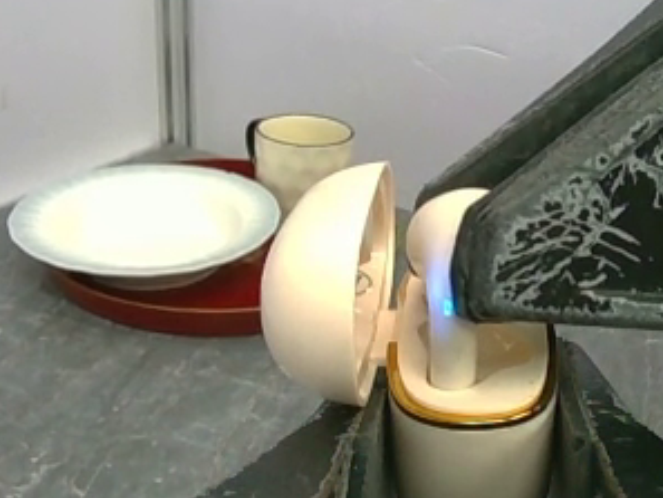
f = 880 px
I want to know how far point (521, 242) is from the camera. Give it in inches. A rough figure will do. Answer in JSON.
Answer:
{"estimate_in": 4}
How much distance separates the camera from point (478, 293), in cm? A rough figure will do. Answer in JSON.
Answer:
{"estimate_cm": 10}
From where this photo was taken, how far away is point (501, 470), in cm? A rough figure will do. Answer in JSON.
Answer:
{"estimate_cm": 11}
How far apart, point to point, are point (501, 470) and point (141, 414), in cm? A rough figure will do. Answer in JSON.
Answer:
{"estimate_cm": 51}
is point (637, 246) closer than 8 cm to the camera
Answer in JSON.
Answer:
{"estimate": false}
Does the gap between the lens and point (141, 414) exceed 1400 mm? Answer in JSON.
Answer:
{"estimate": false}
